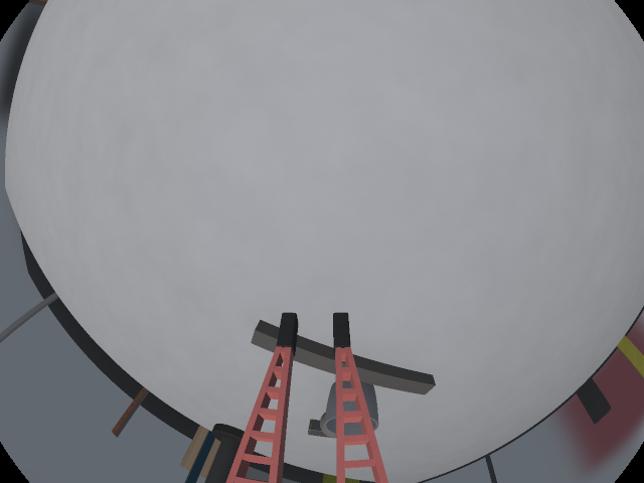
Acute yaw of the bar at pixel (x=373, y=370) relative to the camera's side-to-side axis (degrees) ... 22
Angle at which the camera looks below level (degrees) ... 69
